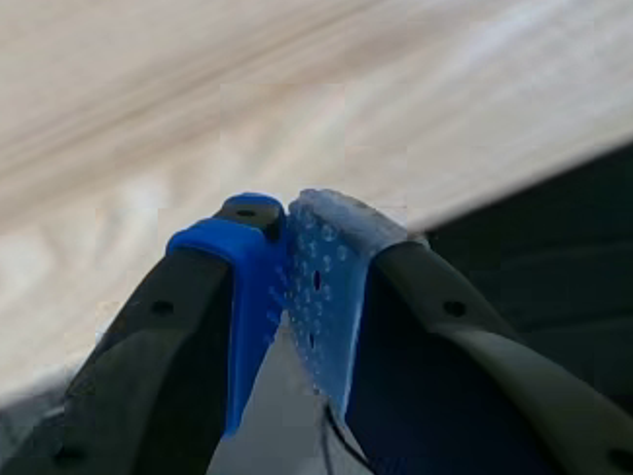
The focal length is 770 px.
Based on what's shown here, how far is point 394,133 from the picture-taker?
170mm

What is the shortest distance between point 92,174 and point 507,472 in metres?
0.127

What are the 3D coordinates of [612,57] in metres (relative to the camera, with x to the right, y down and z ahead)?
(0.062, -0.038, 0.167)

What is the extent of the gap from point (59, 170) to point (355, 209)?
9.1 cm

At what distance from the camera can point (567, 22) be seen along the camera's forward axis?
16.8cm

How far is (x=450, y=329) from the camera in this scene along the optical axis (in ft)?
0.282

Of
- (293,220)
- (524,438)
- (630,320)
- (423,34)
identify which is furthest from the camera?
(630,320)

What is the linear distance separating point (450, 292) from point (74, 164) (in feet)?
0.366

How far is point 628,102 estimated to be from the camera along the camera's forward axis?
0.167m

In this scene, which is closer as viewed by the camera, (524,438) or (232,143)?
(524,438)

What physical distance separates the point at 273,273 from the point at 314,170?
2.35 inches

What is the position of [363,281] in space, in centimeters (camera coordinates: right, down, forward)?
(0.6, 0.6, 10.1)

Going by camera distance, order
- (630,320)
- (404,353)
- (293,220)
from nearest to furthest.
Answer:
(404,353)
(293,220)
(630,320)

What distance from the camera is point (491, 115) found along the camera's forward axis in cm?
16.9

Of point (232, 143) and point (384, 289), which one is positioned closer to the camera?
point (384, 289)

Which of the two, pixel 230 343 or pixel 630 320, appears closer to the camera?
pixel 230 343

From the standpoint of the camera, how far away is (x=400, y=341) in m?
0.094

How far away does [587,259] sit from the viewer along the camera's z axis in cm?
39.9

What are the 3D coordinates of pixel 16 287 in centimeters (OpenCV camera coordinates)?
(-7.1, 1.2, 17.5)

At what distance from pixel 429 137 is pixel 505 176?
18 millimetres

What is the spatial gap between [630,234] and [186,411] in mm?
352

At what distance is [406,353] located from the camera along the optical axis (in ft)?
0.303

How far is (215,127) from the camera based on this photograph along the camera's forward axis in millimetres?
173
